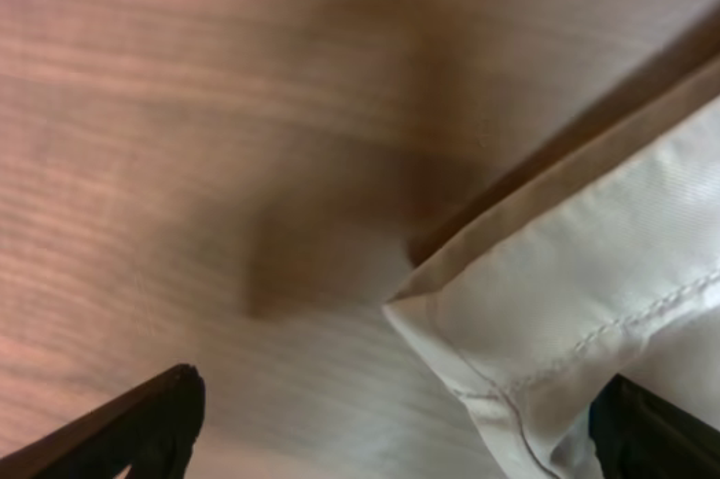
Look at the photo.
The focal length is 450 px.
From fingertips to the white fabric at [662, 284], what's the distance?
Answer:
5.8 centimeters
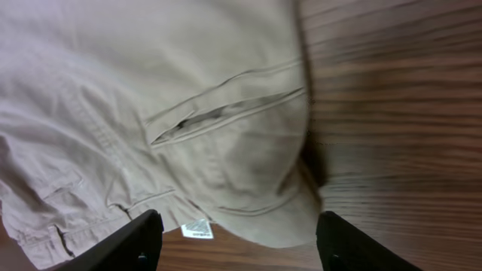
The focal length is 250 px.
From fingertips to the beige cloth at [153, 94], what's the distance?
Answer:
15.0 centimeters
